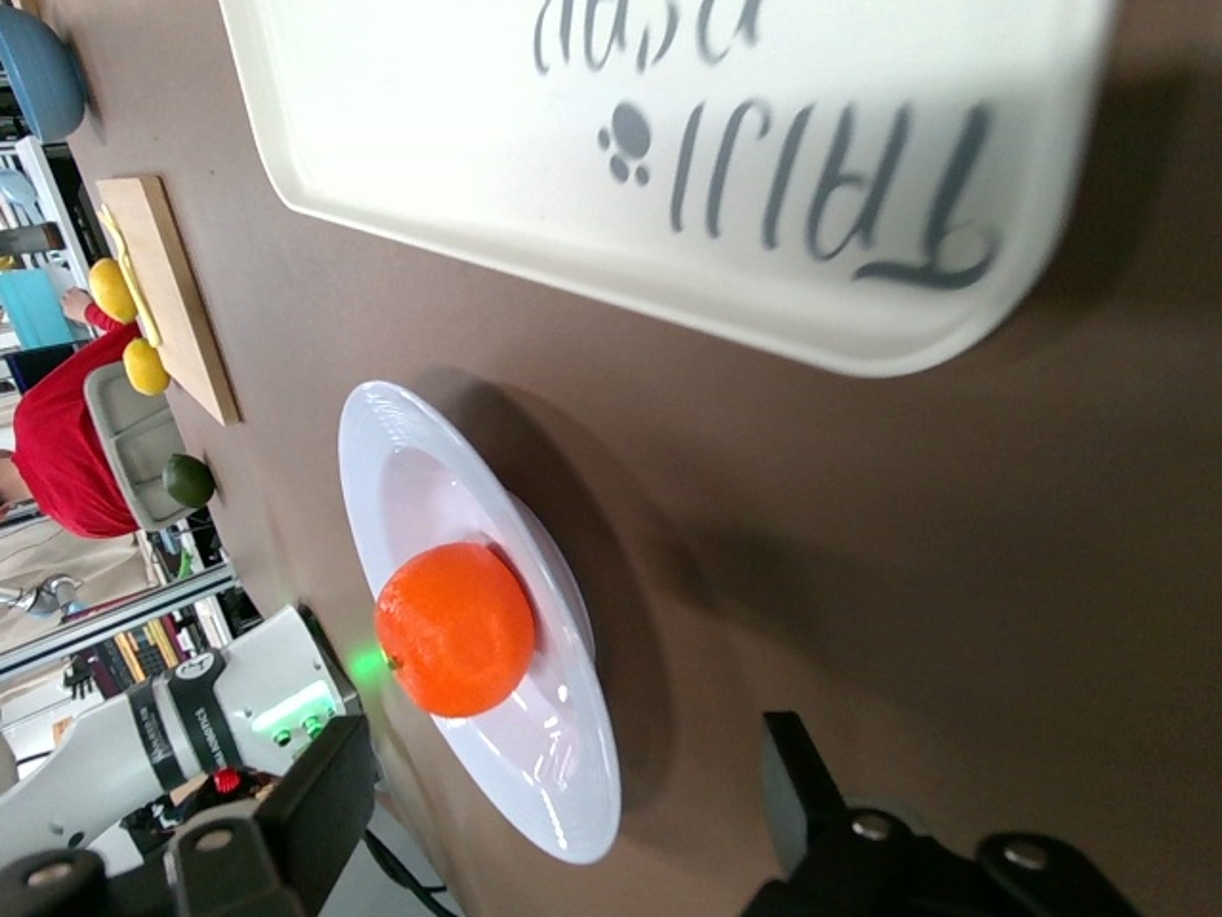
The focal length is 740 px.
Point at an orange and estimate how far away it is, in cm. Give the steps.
Pixel: (451, 616)
Opposite edges: (420, 554), (495, 704)
Apparent size = √((495 - 420)² + (704 - 554)²) = 168 px
Real size ≈ 7.1 cm
Depth = focal length · real size / apparent size = 740 · 7.1 / 168 = 31.3 cm
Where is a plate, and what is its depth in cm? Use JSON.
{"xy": [422, 491], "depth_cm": 34.5}
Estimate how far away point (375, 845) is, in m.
0.723
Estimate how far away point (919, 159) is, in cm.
12.9
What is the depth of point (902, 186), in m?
0.133
